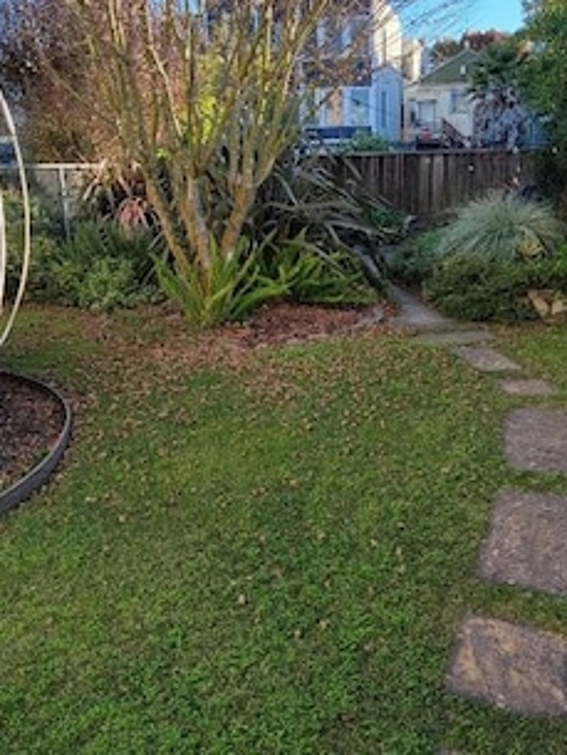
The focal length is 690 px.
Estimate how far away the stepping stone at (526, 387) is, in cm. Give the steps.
Edge pixels: (500, 388), (552, 387)
Real size ~ 31.0 cm
Apparent size = sqrt((552 - 500)**2 + (388 - 387)**2) = 52 px
Distance = focal length * real size / apparent size = 690 * 31.0 / 52 = 411.3 cm
